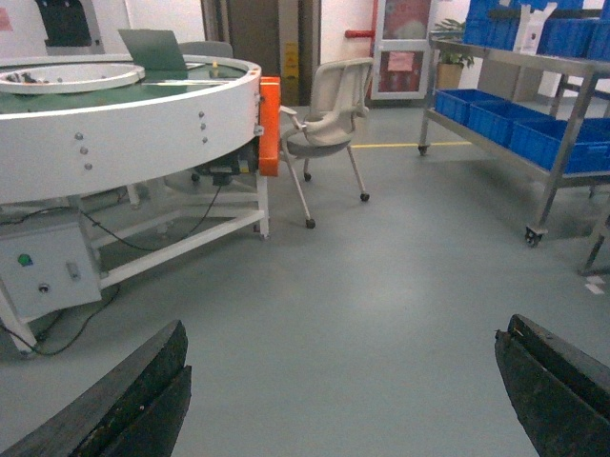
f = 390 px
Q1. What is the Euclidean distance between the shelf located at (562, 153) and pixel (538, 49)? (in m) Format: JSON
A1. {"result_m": 0.79}

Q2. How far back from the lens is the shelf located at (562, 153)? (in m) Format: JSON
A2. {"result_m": 1.80}

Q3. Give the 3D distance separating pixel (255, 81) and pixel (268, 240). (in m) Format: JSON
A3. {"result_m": 0.82}

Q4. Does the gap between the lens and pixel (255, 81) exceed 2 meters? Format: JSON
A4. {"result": false}

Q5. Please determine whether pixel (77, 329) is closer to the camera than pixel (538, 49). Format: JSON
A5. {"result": true}

